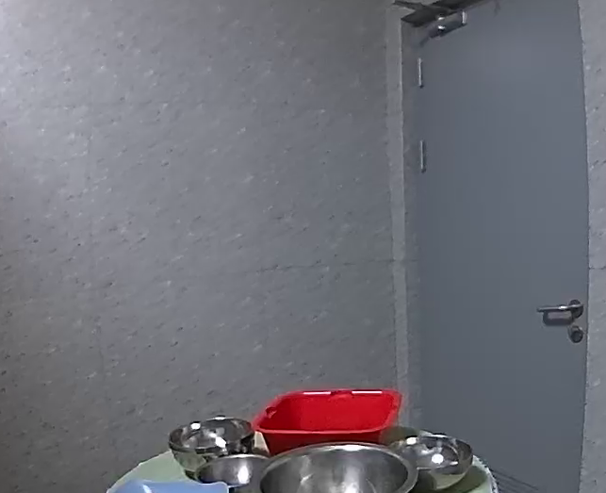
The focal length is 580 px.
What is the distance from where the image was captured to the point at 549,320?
5.121ft

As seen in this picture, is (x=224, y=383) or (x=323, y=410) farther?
(x=224, y=383)

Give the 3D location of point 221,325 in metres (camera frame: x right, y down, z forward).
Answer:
(-0.278, 0.255, 1.949)

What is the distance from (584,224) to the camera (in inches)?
56.47

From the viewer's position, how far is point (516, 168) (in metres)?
1.685

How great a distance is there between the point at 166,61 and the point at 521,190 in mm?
1225

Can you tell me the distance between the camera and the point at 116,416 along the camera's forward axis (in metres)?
1.785

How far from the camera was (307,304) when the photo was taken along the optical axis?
2.087 metres

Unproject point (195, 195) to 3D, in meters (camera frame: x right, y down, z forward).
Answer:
(-0.358, -0.176, 1.924)

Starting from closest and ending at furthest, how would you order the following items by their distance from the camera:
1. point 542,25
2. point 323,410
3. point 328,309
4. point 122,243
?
point 323,410
point 542,25
point 122,243
point 328,309

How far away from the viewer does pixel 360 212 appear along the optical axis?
2184mm

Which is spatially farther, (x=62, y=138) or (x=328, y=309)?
(x=328, y=309)

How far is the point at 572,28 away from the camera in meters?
1.449

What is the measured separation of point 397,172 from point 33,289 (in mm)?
1361

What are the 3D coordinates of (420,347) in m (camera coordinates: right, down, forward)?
(0.459, 0.392, 2.227)

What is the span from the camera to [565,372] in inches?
59.08

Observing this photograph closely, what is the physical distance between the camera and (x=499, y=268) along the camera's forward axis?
5.817 ft

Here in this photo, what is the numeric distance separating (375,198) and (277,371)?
0.738 m

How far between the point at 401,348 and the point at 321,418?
1293 mm

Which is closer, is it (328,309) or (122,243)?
(122,243)

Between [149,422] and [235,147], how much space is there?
944 millimetres

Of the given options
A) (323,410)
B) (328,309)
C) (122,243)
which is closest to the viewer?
(323,410)

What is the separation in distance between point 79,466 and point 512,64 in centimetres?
185.0
